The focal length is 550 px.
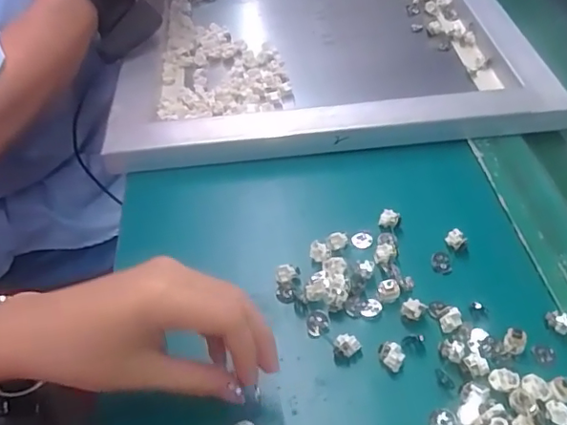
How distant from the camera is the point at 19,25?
1.609ft

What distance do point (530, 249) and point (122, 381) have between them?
300 millimetres

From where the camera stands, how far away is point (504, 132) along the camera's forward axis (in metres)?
0.486

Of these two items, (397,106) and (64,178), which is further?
(64,178)

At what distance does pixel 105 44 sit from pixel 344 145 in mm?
270

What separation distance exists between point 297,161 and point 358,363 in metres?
0.205

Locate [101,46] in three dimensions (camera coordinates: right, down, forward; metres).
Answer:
(-0.184, -0.168, 0.560)

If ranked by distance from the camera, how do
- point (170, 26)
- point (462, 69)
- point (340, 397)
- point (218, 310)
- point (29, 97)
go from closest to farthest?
point (218, 310)
point (340, 397)
point (29, 97)
point (462, 69)
point (170, 26)

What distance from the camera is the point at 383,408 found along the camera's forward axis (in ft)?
1.076

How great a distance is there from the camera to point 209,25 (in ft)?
2.105

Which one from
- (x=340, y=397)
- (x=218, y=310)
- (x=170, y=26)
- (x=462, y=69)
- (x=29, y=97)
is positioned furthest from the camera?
(x=170, y=26)

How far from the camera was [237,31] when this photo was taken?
2.106 ft

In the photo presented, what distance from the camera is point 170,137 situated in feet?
1.555

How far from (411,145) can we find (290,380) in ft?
0.812

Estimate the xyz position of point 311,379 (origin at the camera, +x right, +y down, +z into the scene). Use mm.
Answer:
(18, 105, 343)

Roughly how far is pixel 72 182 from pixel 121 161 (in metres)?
0.204

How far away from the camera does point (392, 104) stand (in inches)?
19.26

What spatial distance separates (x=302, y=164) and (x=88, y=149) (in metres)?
0.284

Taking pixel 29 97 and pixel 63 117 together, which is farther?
pixel 63 117

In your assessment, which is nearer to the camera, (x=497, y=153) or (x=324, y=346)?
(x=324, y=346)

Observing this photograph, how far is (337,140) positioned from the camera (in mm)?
480

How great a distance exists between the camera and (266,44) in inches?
23.47

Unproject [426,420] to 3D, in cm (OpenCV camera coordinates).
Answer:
(8.4, 12.2, 31.8)
